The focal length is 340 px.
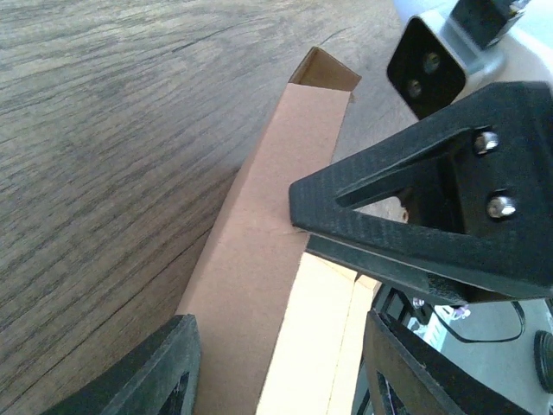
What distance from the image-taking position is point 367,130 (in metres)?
0.413

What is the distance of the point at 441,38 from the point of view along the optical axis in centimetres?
14.1

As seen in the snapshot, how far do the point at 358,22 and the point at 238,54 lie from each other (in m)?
0.230

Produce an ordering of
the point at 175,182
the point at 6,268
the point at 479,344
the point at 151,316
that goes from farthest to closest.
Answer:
1. the point at 479,344
2. the point at 175,182
3. the point at 151,316
4. the point at 6,268

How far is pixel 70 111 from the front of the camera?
0.676 ft

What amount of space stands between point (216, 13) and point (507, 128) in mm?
274

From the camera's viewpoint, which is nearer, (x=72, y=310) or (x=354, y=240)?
(x=354, y=240)

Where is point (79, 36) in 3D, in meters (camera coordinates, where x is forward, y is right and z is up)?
(0.217, -0.131, 0.113)

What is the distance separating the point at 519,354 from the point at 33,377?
2.284ft

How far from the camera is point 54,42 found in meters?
0.207

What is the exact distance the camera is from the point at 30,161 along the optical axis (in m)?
0.188

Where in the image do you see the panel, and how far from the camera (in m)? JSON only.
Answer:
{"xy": [259, 225], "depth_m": 0.119}

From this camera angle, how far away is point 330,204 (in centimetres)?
11.0

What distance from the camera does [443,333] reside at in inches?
17.06

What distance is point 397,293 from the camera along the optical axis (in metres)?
0.387

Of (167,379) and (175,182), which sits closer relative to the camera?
(167,379)

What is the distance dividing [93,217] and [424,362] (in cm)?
19.9

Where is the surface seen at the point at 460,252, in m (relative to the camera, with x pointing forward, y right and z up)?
(0.097, 0.052, -0.012)
